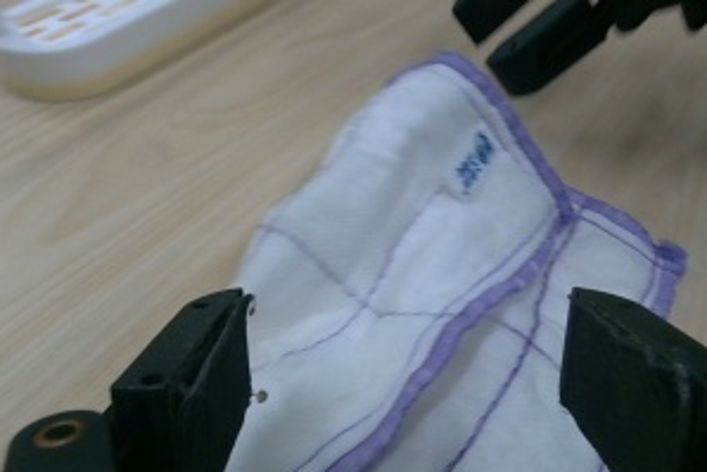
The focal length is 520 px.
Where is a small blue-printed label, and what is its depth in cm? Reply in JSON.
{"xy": [478, 155], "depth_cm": 17.8}
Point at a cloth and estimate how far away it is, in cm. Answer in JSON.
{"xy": [416, 461], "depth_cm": 13.3}
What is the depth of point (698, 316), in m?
0.193
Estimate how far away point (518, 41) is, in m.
0.184
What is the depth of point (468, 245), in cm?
17.0
